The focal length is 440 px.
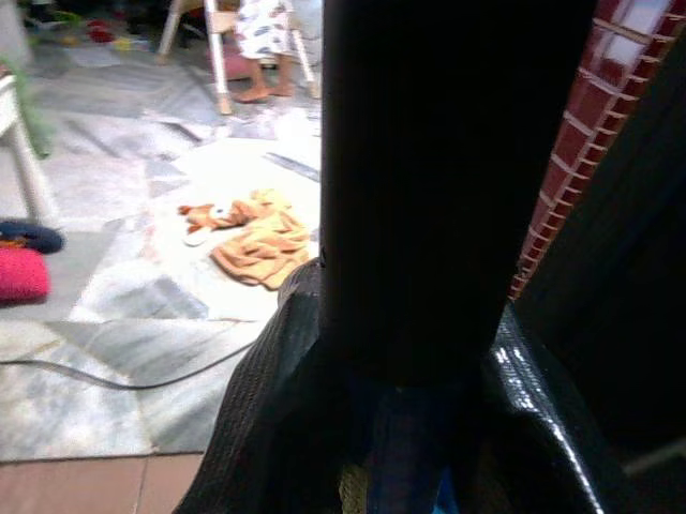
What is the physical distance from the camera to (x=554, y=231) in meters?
0.583

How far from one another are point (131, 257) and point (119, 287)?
0.117 m

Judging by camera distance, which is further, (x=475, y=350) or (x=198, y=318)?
(x=198, y=318)

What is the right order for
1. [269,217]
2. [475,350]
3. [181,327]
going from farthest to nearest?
[269,217] > [181,327] > [475,350]

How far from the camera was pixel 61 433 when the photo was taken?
83.8 centimetres

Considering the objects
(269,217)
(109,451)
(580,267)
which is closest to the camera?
(580,267)

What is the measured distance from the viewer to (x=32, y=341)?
96.9 cm

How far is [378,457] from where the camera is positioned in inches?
2.68

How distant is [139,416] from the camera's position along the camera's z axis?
0.881 meters

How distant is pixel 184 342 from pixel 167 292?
6.71 inches

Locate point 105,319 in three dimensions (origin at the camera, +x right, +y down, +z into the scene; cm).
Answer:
(-56.8, 16.6, 103.7)

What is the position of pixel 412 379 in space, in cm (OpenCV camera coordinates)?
(1.0, 1.8, 6.0)

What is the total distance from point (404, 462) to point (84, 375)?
3.451 feet

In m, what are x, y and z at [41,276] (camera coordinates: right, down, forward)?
(-0.730, 0.064, 1.051)

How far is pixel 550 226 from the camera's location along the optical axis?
58.7 cm

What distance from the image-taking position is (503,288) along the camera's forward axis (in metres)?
0.059

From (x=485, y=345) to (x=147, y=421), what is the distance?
3.183ft

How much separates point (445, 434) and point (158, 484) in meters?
0.909

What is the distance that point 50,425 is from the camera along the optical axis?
0.845 metres

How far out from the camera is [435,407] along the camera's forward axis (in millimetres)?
63

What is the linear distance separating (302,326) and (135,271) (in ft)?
4.043

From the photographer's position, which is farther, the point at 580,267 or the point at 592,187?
the point at 580,267

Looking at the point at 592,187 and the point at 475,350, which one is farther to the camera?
the point at 592,187
